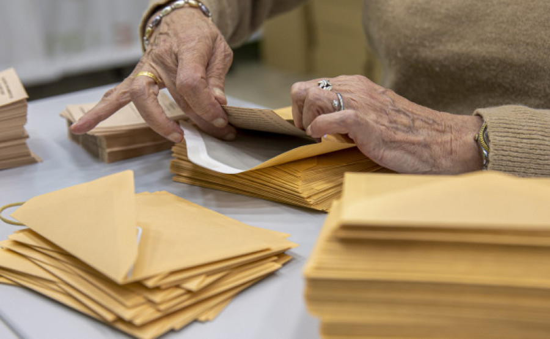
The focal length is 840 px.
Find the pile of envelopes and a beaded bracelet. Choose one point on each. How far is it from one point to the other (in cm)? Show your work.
Pile of envelopes: pixel (269, 161), depth ≈ 66.9 cm
Beaded bracelet: pixel (483, 144), depth ≈ 66.5 cm
Offset in the image plane ≈ 17.1 cm
Depth offset = 66.9 − 66.5 = 0.4 cm
Distance = √(offset in the image plane² + depth offset²) = √(17.1² + 0.4²) = 17.1 cm
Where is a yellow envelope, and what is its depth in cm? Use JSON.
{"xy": [158, 229], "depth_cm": 58.4}
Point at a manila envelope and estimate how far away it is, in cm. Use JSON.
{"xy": [258, 143], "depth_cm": 75.1}
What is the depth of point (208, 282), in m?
0.55
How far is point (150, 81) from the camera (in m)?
0.78
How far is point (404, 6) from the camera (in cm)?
85.1
